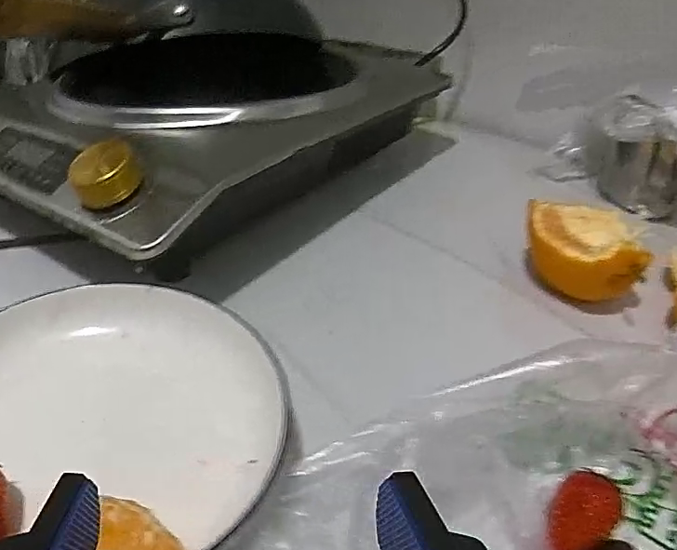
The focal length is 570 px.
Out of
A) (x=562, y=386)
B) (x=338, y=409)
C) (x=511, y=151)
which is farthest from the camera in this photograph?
(x=511, y=151)

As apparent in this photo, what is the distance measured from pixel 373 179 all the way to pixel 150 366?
29.5 centimetres

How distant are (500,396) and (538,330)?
12.6 cm

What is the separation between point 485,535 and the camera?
0.731 ft

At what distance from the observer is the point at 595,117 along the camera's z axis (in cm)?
50.8

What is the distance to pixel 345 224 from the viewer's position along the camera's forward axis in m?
0.435

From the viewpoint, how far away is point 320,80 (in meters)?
0.440

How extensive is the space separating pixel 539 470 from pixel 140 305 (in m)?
0.218

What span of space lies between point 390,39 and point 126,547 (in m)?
0.630

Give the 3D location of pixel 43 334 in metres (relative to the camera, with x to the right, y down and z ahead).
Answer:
(-0.158, 0.030, 0.278)

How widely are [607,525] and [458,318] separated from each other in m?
0.169

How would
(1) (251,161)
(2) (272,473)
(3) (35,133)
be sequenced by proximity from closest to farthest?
(2) (272,473), (1) (251,161), (3) (35,133)

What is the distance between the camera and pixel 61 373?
0.888 ft

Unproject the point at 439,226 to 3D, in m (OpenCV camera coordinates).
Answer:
(0.080, -0.038, 0.447)

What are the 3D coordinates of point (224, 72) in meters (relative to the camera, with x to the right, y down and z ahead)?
(-0.087, -0.167, 0.441)

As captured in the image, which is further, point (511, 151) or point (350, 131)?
point (511, 151)

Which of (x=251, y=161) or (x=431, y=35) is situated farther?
(x=431, y=35)

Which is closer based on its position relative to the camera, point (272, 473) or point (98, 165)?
point (272, 473)

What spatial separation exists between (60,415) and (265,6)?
1.385ft

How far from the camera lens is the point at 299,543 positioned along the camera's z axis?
20.9 centimetres

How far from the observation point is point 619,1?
50.8 centimetres

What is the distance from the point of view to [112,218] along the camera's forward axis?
29.1 cm

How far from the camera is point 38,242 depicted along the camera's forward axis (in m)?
0.390
